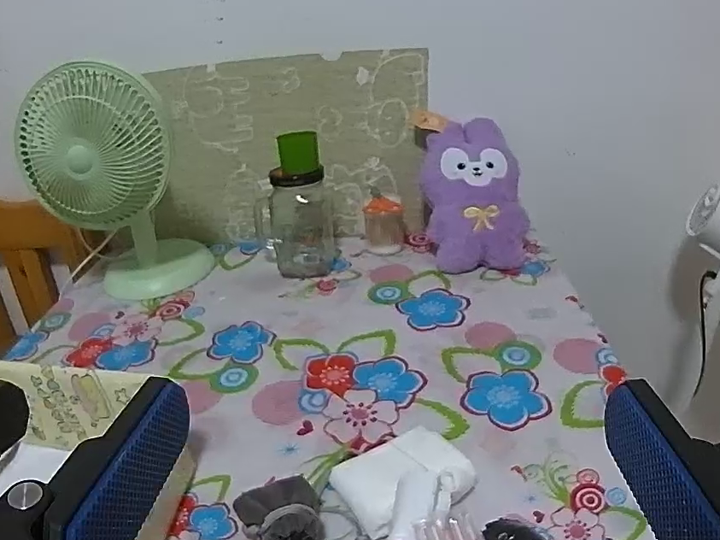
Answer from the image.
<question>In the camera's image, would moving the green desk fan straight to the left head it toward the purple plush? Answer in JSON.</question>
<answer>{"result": "no"}</answer>
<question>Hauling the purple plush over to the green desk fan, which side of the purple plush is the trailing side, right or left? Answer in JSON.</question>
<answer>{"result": "right"}</answer>
